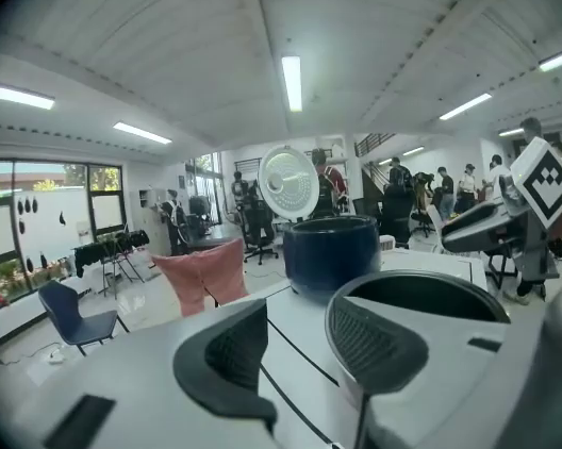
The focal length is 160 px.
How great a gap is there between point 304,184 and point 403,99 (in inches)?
136.89

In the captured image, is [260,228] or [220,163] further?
[220,163]

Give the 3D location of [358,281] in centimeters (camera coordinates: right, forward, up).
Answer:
(13.8, 26.2, -10.5)

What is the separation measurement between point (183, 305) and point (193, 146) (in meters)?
3.78

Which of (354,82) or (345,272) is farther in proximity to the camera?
(354,82)

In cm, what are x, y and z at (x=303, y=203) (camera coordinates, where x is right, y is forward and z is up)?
(8.5, 59.3, 7.9)

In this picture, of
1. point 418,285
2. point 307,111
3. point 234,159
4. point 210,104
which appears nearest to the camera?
point 418,285

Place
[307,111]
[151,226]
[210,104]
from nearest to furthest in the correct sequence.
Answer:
[210,104]
[307,111]
[151,226]

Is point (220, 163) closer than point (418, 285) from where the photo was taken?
No

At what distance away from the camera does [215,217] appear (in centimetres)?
504.2

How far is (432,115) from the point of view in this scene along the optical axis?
7.614 ft

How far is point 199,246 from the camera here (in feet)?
12.80

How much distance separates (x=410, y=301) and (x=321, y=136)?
416.1 centimetres

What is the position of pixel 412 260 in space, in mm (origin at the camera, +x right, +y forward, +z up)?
(555, 542, -157)

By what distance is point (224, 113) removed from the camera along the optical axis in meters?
2.58

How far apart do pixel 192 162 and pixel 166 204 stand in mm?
1986

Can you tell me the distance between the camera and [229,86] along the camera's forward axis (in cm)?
188.5

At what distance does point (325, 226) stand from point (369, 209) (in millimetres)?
2458

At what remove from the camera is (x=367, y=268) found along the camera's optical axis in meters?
0.36

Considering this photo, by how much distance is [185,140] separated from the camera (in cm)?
316.5

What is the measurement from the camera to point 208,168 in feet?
15.55

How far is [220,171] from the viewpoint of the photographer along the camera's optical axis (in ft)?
15.59

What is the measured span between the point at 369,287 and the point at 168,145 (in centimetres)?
453.8
